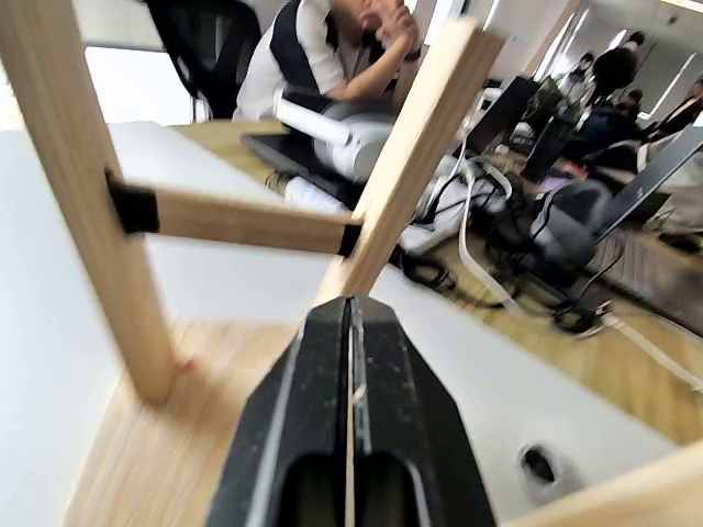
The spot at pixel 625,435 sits 30.2 cm from the camera.
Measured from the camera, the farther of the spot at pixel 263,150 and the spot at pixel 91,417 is the spot at pixel 263,150.
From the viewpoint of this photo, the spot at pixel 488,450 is 25.5 cm away.
